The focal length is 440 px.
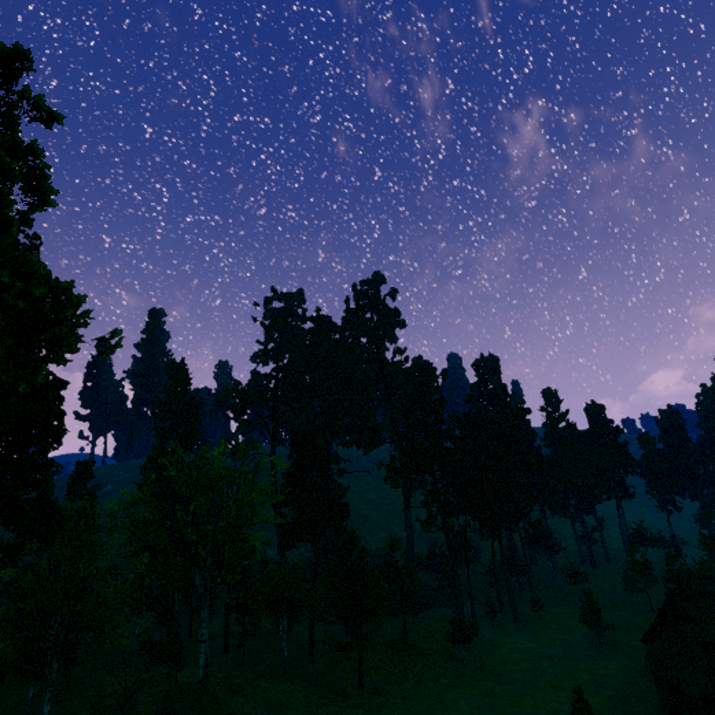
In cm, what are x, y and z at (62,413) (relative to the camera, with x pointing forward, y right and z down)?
(4137, -2829, 521)

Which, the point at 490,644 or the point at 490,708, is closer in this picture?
the point at 490,708

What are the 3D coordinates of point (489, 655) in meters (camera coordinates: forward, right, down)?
(53.89, 14.93, 33.99)

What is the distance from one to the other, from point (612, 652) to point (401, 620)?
25.3m

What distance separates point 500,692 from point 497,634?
1662 centimetres

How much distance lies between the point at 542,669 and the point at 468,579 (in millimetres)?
14834

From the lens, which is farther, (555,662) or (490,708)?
(555,662)

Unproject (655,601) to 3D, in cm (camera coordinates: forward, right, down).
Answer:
(7157, 4505, 3678)

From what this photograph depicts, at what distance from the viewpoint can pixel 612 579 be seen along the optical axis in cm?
7859

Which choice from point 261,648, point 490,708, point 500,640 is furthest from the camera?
point 500,640

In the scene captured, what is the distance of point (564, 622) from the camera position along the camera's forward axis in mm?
65740

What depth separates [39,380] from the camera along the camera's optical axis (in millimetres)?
16191

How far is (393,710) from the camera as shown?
42129mm

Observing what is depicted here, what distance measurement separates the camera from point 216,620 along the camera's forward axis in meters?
69.3

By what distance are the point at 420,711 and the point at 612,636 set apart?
106ft

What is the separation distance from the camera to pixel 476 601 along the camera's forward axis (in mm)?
76506

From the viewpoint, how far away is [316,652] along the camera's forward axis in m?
51.6

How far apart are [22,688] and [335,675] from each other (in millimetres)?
33144

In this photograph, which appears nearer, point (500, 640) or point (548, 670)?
point (548, 670)

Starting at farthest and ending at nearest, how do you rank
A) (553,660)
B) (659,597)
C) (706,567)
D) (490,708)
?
(659,597)
(706,567)
(553,660)
(490,708)

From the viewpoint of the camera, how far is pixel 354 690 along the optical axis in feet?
147

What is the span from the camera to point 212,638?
2411 inches

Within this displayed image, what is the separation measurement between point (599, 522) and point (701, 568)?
66.8 ft
